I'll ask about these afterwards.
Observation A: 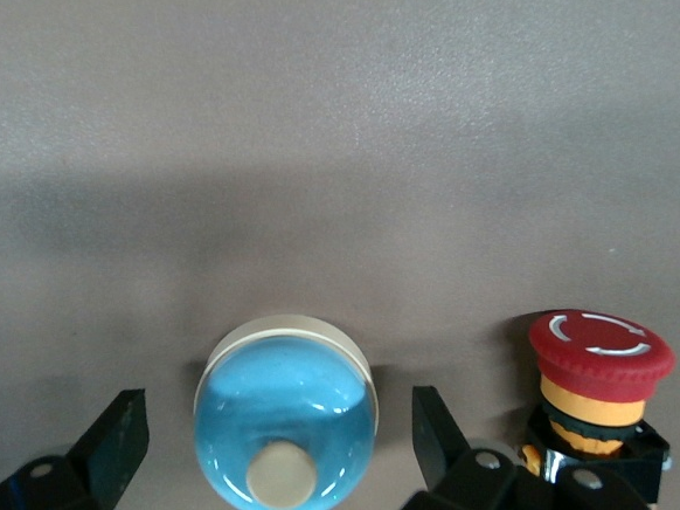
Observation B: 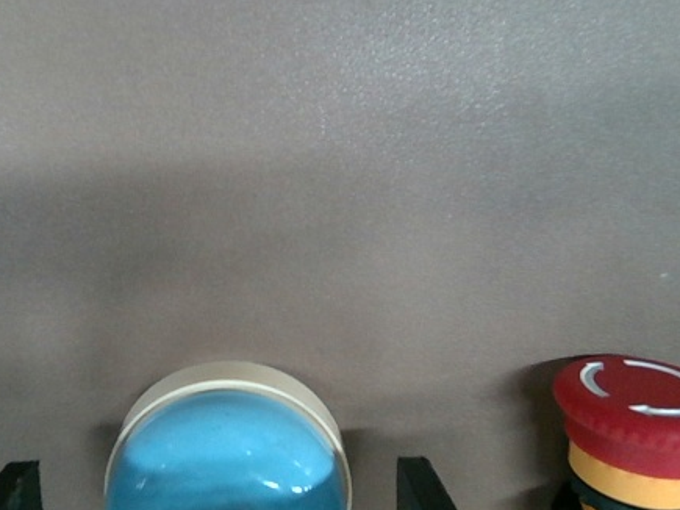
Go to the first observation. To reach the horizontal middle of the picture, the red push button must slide left.
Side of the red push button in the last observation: right.
